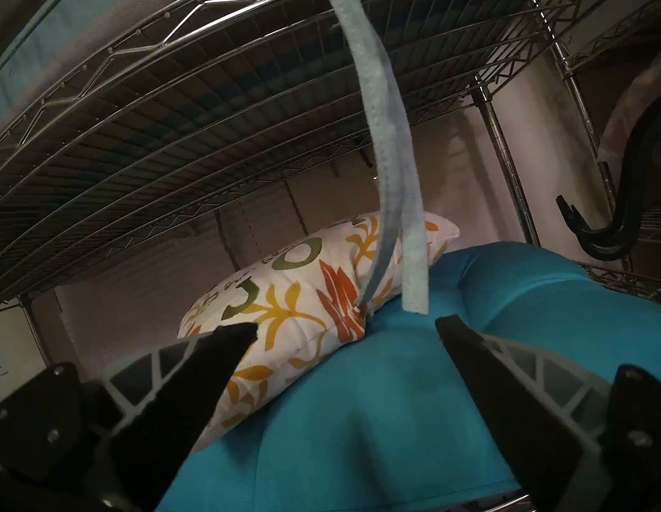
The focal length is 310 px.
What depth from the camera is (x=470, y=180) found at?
65.5 centimetres

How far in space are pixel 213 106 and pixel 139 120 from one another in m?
0.066

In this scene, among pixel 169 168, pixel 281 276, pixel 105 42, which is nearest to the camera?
pixel 105 42

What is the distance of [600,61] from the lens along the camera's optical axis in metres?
0.455

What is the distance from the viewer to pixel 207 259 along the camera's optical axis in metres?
0.769

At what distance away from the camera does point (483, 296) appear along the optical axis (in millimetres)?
313

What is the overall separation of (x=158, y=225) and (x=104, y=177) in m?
0.324

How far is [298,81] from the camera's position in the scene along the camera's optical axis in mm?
281

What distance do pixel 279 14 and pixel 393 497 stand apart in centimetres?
30.3

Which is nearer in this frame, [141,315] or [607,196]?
[607,196]

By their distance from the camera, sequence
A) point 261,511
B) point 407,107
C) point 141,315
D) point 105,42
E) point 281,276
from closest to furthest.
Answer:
point 105,42, point 261,511, point 281,276, point 407,107, point 141,315

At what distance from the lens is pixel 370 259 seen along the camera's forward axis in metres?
0.277

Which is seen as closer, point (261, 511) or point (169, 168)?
point (261, 511)

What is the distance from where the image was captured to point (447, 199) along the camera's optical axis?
26.25 inches

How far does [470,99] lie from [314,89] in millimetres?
411

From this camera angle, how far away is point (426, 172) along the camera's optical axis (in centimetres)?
66.2

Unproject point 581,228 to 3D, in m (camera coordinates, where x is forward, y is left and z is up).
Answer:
(0.280, -0.259, 0.027)

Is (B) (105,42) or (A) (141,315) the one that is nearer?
(B) (105,42)

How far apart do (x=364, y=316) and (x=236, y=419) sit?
13.2 cm

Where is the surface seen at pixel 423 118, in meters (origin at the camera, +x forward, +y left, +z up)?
(0.585, -0.184, 0.277)

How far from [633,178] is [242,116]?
38.3 centimetres

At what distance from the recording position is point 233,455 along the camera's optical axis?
0.732 ft

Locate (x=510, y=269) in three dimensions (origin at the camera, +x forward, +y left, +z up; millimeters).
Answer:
(315, -195, -16)
